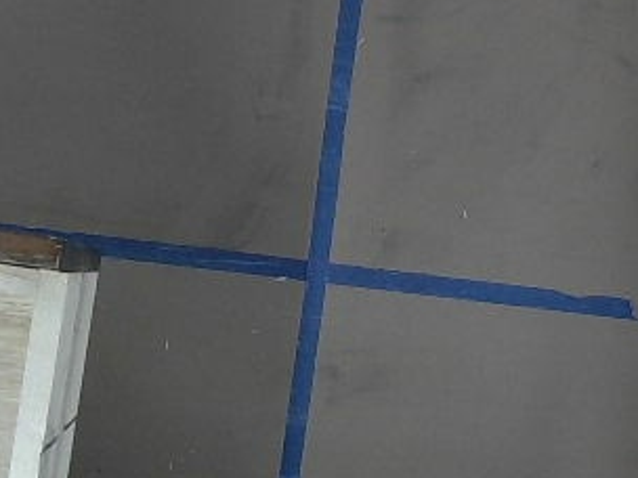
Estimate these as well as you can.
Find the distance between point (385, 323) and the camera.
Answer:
46.1 cm
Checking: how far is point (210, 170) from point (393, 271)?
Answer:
9.7 cm
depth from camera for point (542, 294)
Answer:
46.5 cm
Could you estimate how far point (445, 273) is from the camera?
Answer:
46.1 cm
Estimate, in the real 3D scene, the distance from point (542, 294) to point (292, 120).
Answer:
14.4 cm
